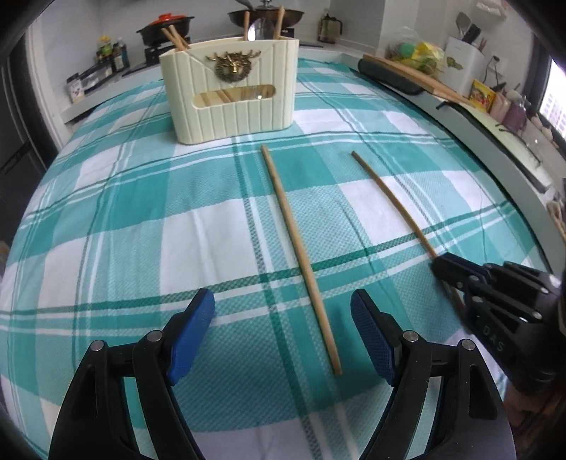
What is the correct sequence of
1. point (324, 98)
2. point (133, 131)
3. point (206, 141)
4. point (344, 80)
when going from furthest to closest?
point (344, 80) → point (324, 98) → point (133, 131) → point (206, 141)

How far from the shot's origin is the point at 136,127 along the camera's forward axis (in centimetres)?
28.5

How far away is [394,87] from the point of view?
40.3cm

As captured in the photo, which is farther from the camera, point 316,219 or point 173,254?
point 316,219

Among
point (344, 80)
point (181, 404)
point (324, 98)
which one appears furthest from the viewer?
point (344, 80)

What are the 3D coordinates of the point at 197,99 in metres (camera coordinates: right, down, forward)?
(-0.093, -0.150, 0.197)

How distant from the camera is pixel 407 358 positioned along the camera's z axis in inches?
2.39

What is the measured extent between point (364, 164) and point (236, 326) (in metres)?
0.207

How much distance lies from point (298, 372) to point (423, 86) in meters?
0.550

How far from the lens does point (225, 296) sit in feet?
0.449

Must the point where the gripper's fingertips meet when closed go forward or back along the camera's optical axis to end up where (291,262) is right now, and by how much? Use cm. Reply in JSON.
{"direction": "forward", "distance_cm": 2.4}

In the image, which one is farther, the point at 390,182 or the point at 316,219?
the point at 390,182

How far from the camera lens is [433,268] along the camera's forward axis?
5.94 inches

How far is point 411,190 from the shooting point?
0.677 feet

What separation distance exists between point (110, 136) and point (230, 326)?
0.393 meters

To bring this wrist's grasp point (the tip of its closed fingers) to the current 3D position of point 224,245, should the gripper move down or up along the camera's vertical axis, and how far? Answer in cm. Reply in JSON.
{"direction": "up", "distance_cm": 2.6}

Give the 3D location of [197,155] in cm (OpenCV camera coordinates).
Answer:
(-9.6, -9.1, 22.7)

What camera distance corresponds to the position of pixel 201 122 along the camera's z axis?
220 mm

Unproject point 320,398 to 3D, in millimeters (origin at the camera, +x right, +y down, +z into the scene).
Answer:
(23, 97, 100)

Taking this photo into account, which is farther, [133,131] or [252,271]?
[133,131]

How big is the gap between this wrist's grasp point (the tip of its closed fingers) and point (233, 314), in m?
0.034

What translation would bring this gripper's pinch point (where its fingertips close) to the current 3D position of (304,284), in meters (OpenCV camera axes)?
(0.016, -0.001, 0.014)

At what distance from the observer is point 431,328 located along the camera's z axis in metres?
0.123

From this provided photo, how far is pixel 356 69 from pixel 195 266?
2.364ft

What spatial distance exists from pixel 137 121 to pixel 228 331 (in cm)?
39.5

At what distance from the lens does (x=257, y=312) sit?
0.131 m

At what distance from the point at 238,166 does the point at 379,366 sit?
0.206 m
